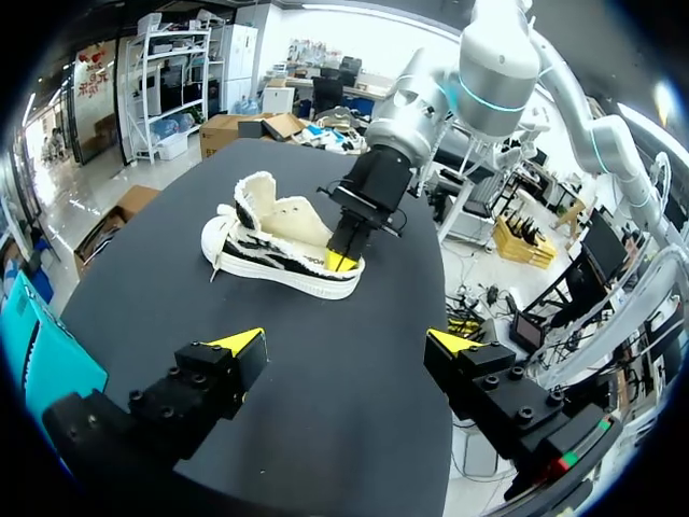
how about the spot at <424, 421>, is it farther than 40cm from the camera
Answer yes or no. No.
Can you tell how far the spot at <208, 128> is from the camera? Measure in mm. Somewhere near 1364mm.
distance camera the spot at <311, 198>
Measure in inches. Its depth is about 19.5in.
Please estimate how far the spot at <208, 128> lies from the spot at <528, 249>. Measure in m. 3.119m or so.
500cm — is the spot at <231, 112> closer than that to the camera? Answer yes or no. Yes.
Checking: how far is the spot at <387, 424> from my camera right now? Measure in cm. It's roughly 21.2cm from the lens.
